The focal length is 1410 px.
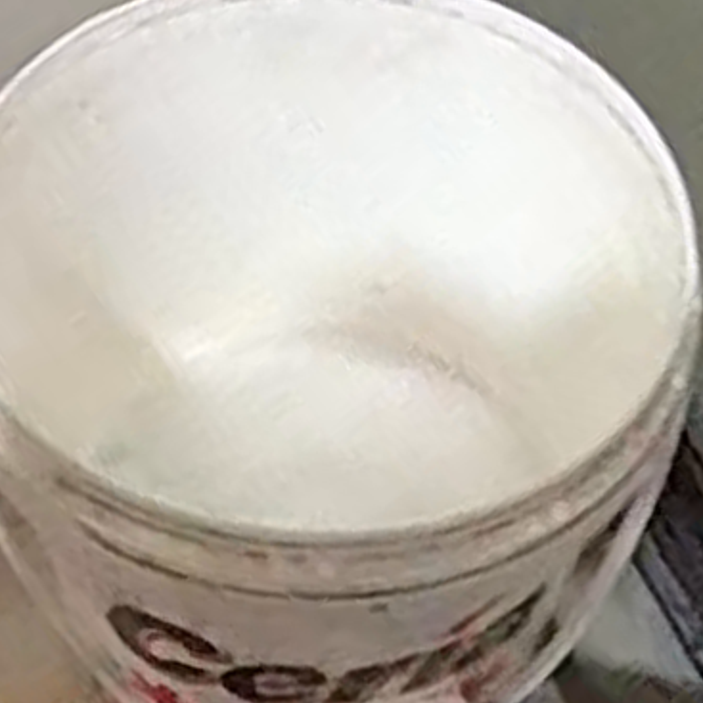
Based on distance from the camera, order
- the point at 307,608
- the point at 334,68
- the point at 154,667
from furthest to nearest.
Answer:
the point at 334,68
the point at 154,667
the point at 307,608

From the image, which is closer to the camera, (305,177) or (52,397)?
(305,177)

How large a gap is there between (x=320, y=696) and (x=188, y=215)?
0.918 ft

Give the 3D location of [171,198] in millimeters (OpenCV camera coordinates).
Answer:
(-96, -82, 757)

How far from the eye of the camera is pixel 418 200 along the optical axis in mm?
765

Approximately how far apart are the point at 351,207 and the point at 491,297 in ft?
0.319

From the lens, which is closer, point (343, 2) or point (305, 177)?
point (343, 2)

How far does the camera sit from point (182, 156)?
0.733 metres

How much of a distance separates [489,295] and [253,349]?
0.144 meters

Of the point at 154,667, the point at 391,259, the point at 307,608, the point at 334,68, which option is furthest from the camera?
the point at 391,259

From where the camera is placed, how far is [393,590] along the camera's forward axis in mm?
515

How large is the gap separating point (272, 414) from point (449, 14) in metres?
0.299

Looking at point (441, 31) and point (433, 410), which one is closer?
point (441, 31)

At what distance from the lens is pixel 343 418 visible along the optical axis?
0.861 m

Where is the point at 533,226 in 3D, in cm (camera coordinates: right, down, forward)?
(9.9, -6.8, 76.1)

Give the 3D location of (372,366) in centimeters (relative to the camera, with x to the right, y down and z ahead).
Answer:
(1.3, 0.9, 83.9)

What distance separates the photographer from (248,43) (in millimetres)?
682

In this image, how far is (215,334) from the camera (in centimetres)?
82.9

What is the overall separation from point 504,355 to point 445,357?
3.5cm

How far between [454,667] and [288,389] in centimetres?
26.8

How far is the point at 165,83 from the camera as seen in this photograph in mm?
690

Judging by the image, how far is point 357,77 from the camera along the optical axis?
2.301 ft

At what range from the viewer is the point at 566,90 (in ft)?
2.248
